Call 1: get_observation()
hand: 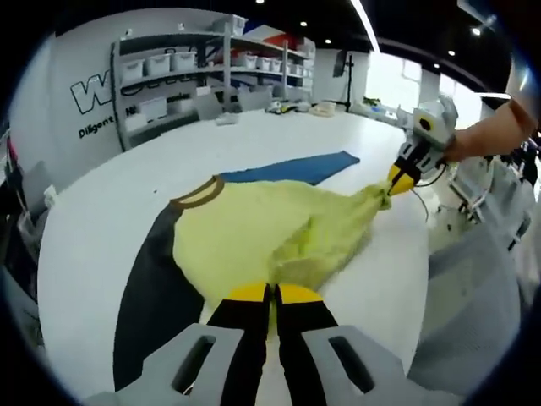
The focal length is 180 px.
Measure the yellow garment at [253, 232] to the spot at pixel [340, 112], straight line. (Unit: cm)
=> 183.3 centimetres
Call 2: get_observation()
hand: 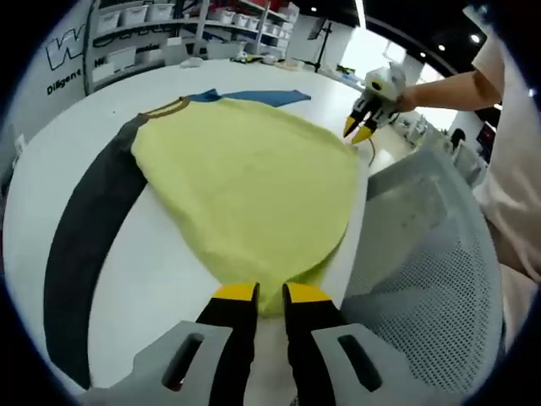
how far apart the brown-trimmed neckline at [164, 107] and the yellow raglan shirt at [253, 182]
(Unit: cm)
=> 30.3 centimetres
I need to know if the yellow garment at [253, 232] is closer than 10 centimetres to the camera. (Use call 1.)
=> No
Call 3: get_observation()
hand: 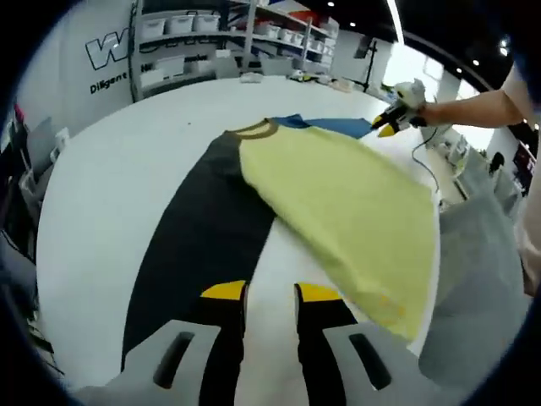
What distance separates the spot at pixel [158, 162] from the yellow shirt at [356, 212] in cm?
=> 33.6 centimetres
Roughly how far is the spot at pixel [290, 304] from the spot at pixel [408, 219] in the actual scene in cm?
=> 23.9 centimetres
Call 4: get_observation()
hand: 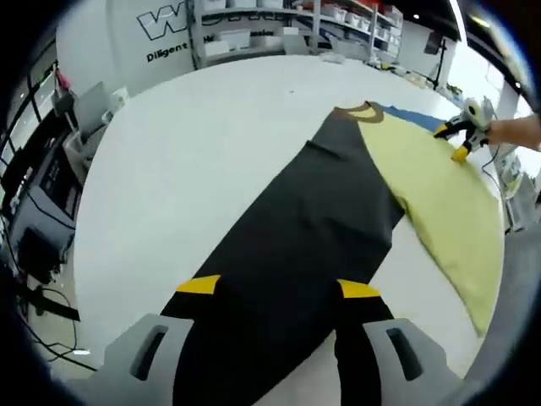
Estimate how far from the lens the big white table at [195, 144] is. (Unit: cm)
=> 23.5 centimetres
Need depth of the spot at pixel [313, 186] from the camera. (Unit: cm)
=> 18.3 centimetres
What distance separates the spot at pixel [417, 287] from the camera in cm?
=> 11.5 centimetres
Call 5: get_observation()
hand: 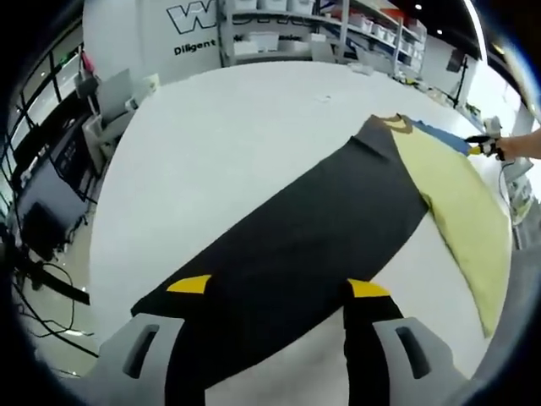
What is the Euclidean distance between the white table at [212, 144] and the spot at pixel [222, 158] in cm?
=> 4.2 centimetres
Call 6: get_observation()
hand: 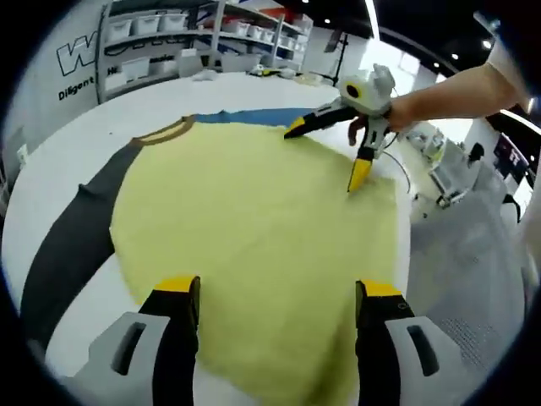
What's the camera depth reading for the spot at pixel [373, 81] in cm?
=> 17.4 centimetres
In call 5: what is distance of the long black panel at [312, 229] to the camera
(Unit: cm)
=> 15.4 centimetres
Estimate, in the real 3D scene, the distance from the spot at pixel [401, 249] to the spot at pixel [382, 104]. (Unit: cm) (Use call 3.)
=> 154.5 centimetres
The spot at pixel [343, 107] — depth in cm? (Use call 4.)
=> 31.1 centimetres
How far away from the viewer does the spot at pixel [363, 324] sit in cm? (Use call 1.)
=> 16.5 centimetres
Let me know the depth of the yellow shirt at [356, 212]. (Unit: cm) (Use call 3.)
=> 23.6 centimetres
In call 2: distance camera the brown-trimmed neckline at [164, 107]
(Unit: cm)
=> 30.7 centimetres
